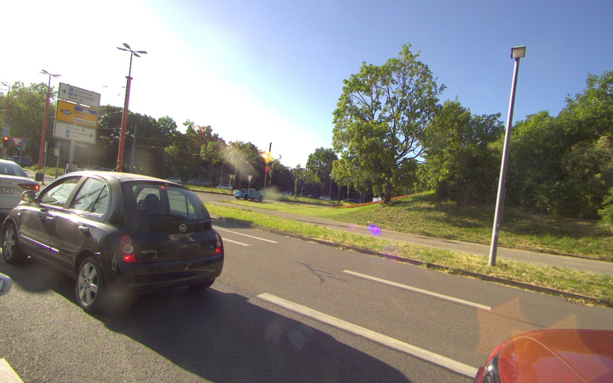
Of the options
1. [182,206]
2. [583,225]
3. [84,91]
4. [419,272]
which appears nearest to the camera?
[182,206]

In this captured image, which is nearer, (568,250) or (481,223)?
(568,250)

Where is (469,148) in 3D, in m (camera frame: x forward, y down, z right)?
(20.80, -3.25, 10.70)

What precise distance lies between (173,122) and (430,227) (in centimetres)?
7017

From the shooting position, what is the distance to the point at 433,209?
67.5ft

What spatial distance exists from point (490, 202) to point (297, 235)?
14.0m

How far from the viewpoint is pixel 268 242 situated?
394 inches

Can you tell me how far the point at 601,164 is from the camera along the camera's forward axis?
53.2ft

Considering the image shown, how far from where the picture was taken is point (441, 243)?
46.1 feet

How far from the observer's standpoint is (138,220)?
11.4ft

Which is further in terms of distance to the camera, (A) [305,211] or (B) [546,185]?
(A) [305,211]

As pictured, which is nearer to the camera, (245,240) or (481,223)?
(245,240)

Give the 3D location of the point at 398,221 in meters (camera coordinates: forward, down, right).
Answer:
(19.76, 1.29, 5.70)

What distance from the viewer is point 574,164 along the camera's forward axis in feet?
55.7

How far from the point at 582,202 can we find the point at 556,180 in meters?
1.83

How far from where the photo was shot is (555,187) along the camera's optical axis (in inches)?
672

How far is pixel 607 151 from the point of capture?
1629 centimetres

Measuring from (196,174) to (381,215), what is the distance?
60.1 metres

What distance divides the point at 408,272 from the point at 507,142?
4801mm

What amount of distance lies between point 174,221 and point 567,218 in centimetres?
1977

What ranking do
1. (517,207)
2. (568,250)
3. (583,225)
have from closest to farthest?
(568,250)
(583,225)
(517,207)

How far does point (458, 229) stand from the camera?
16947mm

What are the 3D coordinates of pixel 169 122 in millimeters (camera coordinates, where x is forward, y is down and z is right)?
(73885, -17546, -32499)
